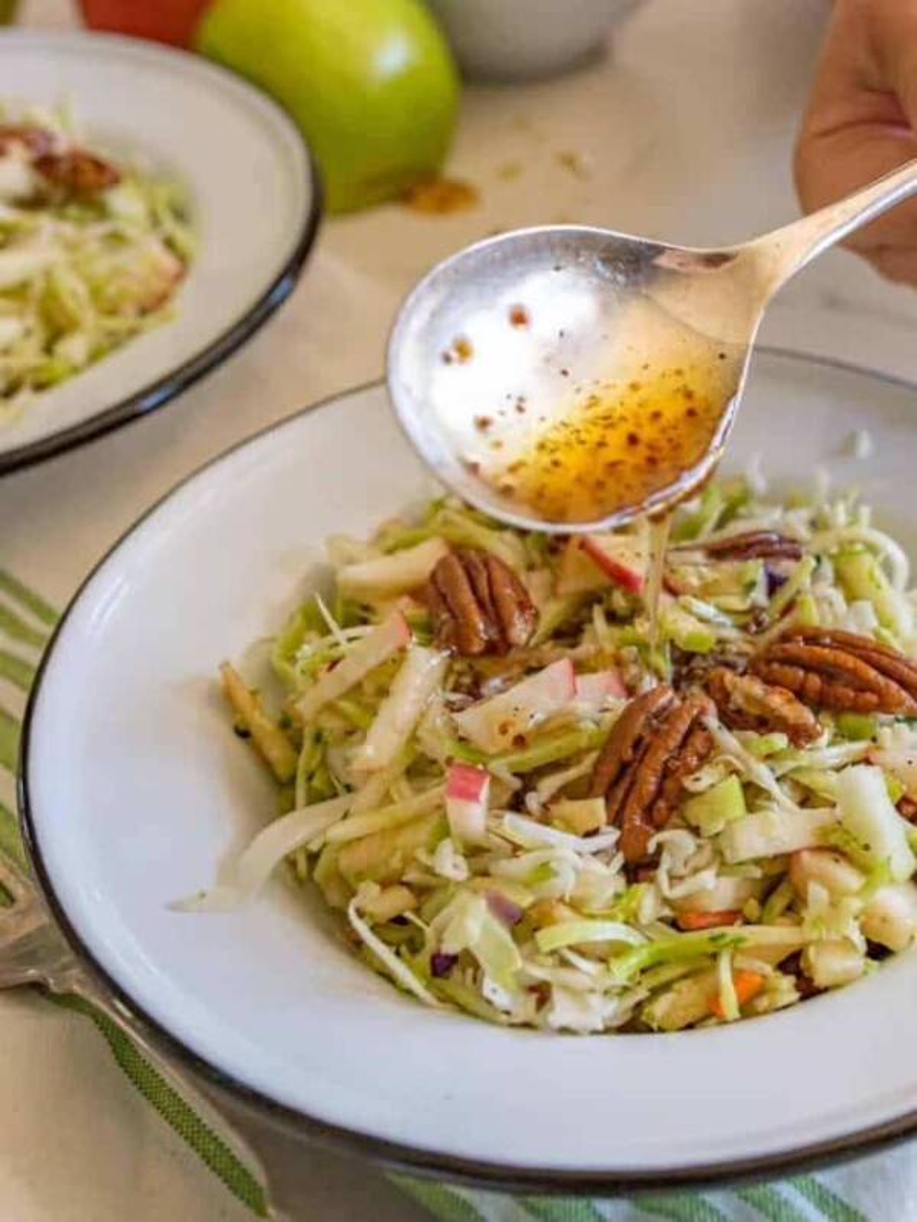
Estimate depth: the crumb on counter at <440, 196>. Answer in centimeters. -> Maybe 61.9 centimeters.
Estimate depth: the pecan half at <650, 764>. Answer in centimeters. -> Maybe 39.2 centimeters.
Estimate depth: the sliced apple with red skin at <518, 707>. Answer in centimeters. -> Maybe 40.6 centimeters.
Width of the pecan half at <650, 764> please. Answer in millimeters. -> Looks like 15 millimeters.
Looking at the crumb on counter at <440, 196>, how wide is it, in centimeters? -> Looks like 1.0 centimeters.
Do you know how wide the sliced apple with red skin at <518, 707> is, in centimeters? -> Roughly 0.8 centimeters.
